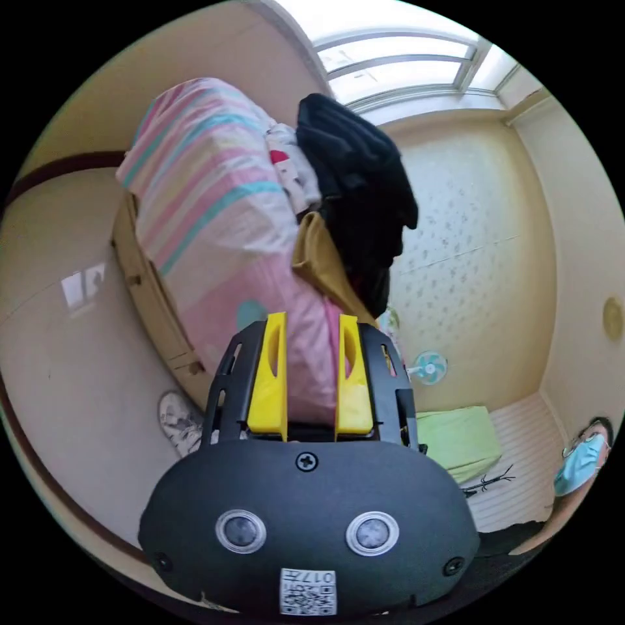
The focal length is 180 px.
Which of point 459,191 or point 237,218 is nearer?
point 237,218

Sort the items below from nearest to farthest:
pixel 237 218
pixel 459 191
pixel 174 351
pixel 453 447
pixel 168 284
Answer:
1. pixel 237 218
2. pixel 168 284
3. pixel 174 351
4. pixel 459 191
5. pixel 453 447

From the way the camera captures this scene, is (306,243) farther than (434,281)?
No

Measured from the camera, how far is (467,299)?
151.2 centimetres

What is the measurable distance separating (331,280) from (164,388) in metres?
0.642

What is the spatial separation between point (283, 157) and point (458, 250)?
74.16 inches

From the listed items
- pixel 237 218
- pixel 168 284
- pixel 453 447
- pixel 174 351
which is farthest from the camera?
pixel 453 447

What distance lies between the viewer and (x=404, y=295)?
173.0 cm

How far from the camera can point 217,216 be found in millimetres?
225

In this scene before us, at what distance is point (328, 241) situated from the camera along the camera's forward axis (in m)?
0.286

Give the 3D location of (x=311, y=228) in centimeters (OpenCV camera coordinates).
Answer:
(-0.5, -13.1, 25.0)

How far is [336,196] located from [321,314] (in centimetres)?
19.7

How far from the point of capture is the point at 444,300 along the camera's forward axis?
160.7cm

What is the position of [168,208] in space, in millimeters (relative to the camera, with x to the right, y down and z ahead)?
(-269, -201, 235)

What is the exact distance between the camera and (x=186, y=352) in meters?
0.440

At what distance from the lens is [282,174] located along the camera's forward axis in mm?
240

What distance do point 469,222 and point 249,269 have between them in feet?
6.689

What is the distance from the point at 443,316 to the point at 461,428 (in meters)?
1.604

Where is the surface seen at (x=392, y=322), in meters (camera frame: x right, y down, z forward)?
(0.676, 0.038, 1.522)

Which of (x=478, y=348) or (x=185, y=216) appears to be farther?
(x=478, y=348)

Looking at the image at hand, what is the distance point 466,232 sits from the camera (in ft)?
4.229

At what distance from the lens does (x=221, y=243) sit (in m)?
0.242

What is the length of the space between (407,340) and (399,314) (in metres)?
0.332
